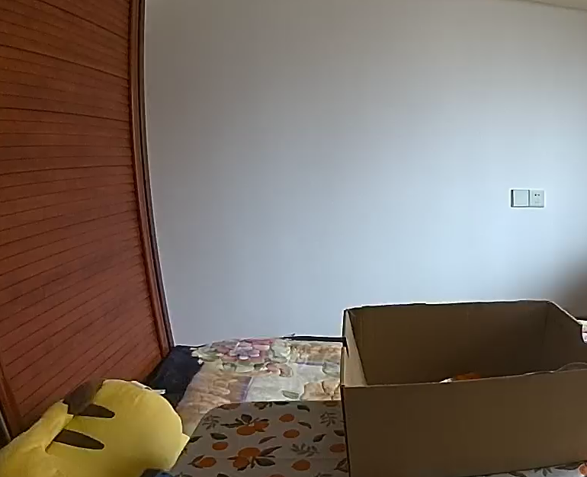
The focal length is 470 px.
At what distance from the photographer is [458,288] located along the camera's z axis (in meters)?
2.185

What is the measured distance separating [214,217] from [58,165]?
140.2cm

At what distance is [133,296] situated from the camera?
1218mm

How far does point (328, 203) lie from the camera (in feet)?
7.282

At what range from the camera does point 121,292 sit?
1.152 meters

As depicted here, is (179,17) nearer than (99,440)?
No

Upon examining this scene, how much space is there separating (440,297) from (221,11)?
5.968 feet

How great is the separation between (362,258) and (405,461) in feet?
6.023

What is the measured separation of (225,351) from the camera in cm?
142.9

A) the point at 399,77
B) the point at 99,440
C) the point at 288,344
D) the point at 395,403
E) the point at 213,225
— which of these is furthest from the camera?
the point at 213,225

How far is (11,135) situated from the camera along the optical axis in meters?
0.759

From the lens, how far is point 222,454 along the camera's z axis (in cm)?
51.7

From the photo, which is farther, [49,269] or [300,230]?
[300,230]

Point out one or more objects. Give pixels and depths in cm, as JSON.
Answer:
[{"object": "soft yellow plush toy", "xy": [78, 452], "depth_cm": 61.8}, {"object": "brown cardboard box", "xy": [482, 394], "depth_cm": 39.3}]

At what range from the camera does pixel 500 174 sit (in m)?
2.072

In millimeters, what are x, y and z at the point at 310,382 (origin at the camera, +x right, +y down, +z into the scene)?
(43, 396, 1258)

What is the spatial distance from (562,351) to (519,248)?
5.696ft

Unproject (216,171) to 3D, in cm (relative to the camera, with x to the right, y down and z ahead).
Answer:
(-38.2, -33.4, 227.6)
